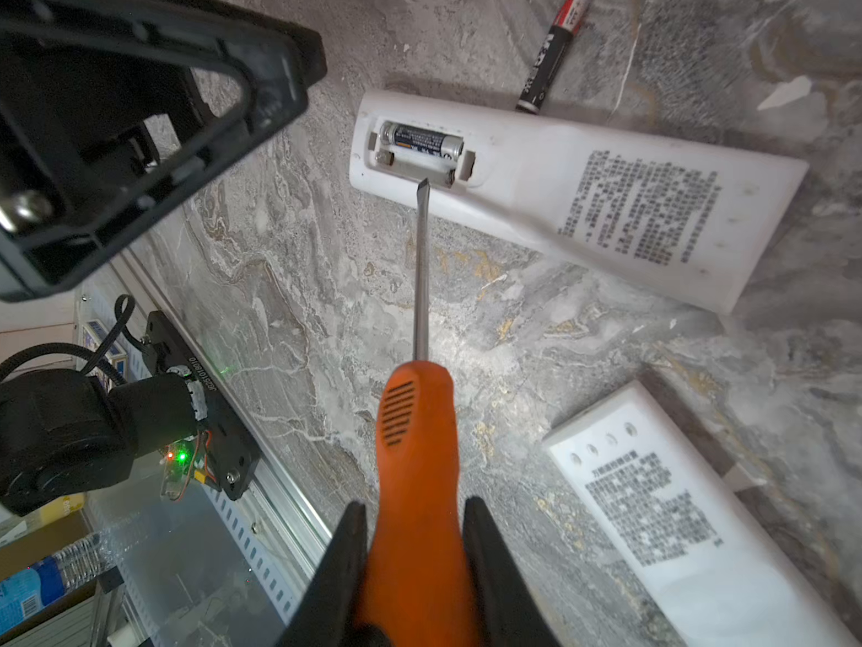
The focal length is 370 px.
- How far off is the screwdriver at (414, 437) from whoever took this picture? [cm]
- 8.3 cm
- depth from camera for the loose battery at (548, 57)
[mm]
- 154 mm
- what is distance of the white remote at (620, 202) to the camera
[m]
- 0.139 m
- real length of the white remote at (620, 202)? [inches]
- 7.0 in
